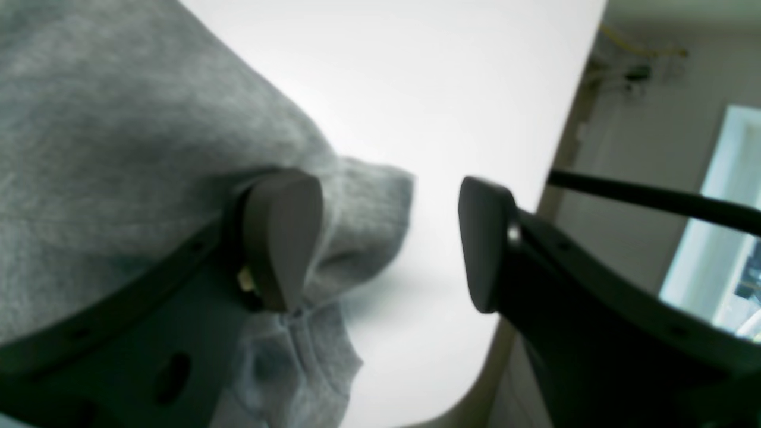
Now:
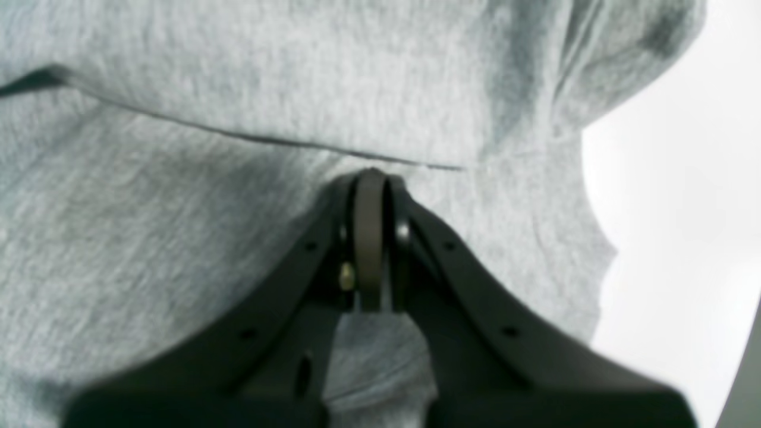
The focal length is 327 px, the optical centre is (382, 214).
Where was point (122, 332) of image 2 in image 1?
out of view
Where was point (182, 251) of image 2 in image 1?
out of view
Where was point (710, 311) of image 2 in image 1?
[437, 234]
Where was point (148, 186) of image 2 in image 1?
out of view
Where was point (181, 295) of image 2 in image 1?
out of view
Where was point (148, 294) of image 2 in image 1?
out of view
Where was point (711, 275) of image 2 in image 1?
[435, 209]
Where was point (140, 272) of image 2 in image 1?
out of view
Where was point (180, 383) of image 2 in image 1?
on the gripper
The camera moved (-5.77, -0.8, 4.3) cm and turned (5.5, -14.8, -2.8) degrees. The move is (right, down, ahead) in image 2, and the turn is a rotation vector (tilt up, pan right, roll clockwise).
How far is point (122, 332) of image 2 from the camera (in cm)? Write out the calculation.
In image 1: out of view, so can't triangulate
Estimated depth: about 10.0 cm
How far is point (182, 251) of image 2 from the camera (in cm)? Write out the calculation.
In image 1: out of view, so can't triangulate
Estimated depth: about 10.4 cm
